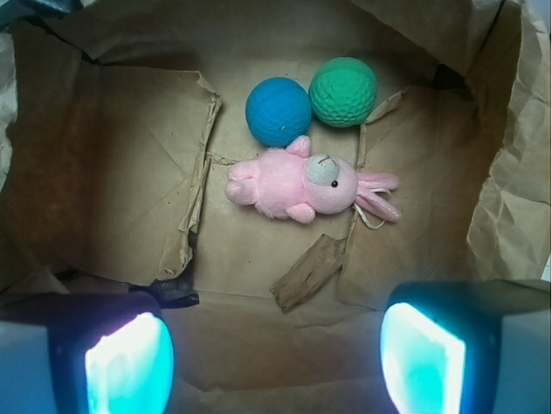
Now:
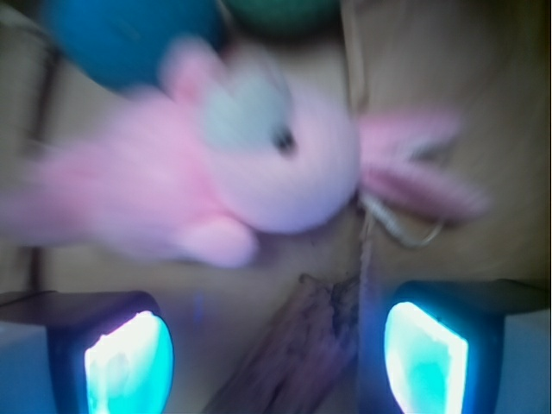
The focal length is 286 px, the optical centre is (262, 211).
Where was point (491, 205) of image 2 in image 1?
[408, 217]
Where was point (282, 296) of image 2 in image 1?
[313, 241]
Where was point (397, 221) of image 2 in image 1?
[366, 216]
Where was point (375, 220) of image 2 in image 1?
[358, 214]
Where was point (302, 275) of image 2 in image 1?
[323, 234]
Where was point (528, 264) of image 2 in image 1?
[420, 245]
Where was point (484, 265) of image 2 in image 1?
[400, 241]
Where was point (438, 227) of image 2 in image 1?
[383, 222]
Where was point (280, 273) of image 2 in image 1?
[313, 231]
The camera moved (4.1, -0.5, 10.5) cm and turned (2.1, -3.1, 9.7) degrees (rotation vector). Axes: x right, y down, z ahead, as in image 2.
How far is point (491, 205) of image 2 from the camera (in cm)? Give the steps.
In image 1: (408, 217)
Lens distortion: too large to triangulate
Depth by eye ≈ 7.7 cm
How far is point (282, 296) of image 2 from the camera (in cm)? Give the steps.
In image 1: (313, 241)
Lens distortion: small
With the camera's turn undone = (313, 241) rotated by (-2.1, 3.1, -9.7) degrees = (335, 242)
Parallax in y = 242 - 296 = -54 px
Pixels from centre = 242 - 211 = 31 px
Depth = (focal length × move down - pixels from centre × move ahead) / parallax = (286 × (-0.5) - 31 × 10.5) / (-54) = (-143 - 325.5) / (-54) = -468.5 / (-54) = 8.7 cm
